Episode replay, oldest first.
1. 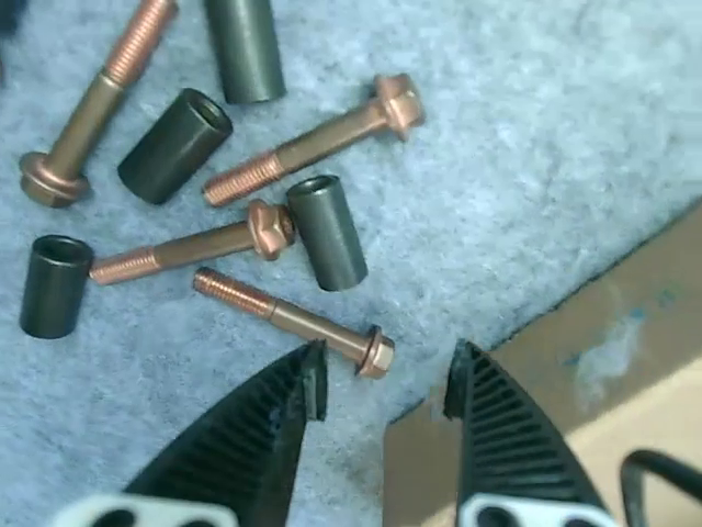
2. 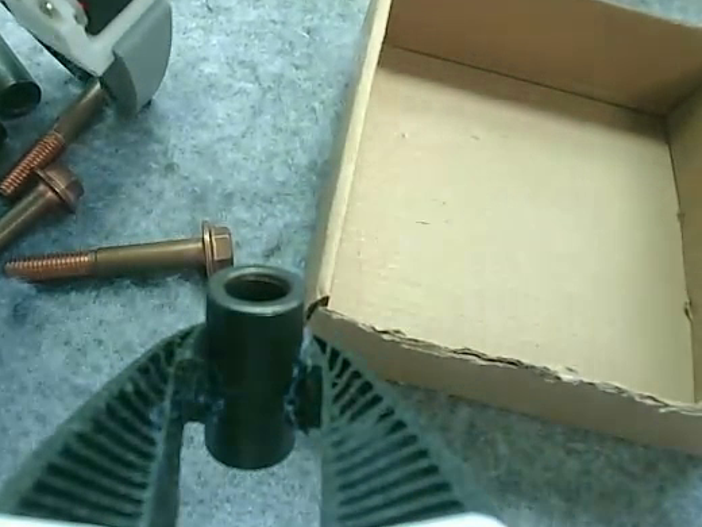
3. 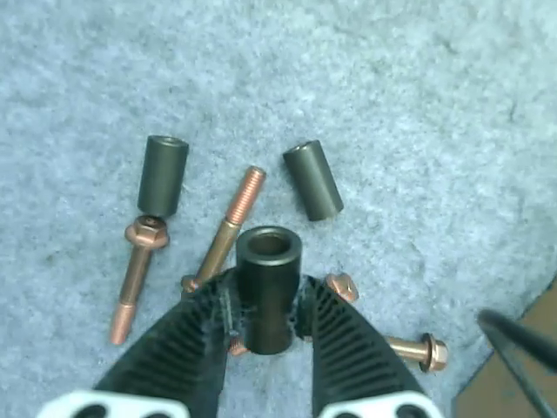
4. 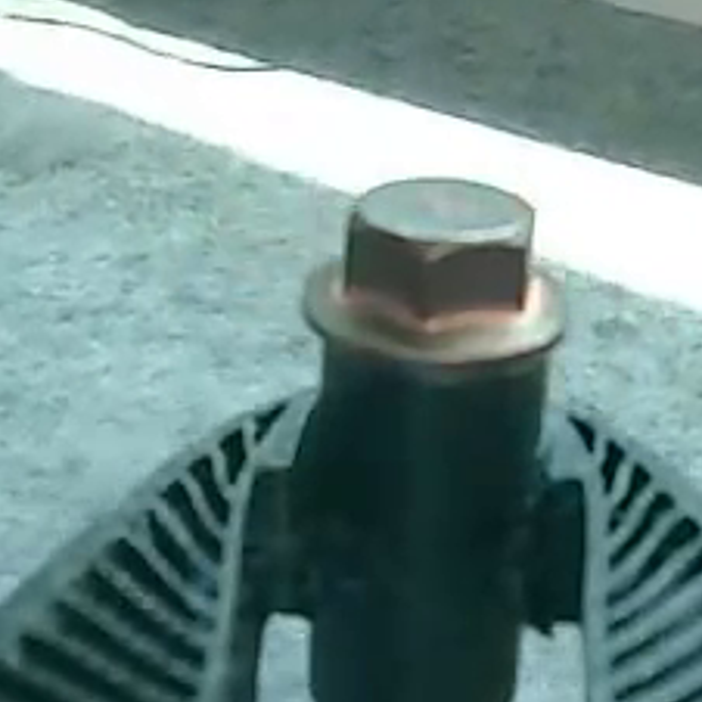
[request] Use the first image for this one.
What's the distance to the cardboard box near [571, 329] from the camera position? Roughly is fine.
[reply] Around 16 centimeters.
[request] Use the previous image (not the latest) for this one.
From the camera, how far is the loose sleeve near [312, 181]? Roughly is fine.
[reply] The depth is 17 centimeters.
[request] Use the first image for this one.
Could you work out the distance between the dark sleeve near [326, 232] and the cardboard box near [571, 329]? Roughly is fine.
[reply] Looks like 9 centimeters.
